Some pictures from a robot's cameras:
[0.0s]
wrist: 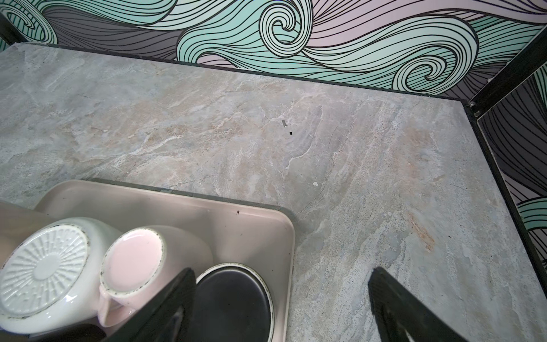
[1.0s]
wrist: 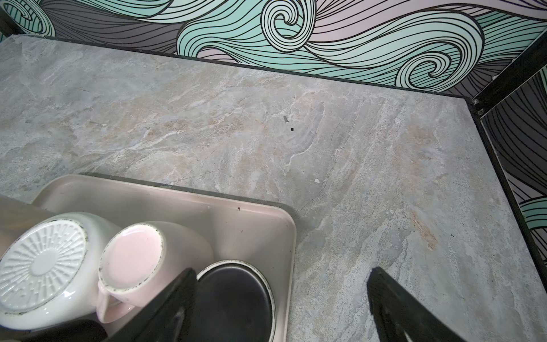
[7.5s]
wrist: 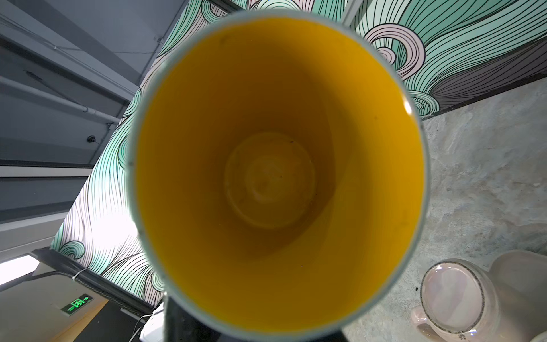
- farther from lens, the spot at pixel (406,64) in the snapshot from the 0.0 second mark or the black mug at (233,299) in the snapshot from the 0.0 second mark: the spot at pixel (406,64) in the snapshot from the 0.0 second mark
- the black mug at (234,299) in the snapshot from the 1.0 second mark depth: 15.5 centimetres
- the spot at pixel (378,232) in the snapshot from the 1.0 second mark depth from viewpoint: 28.5 centimetres
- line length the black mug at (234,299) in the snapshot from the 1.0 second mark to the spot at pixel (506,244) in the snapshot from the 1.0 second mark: 39.2 centimetres
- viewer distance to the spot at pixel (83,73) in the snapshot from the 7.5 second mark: 196.9 centimetres
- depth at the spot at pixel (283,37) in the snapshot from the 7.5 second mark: 5.7 centimetres
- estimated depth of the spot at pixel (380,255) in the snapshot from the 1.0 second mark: 27.0 centimetres
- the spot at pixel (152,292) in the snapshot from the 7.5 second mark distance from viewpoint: 69.0 centimetres
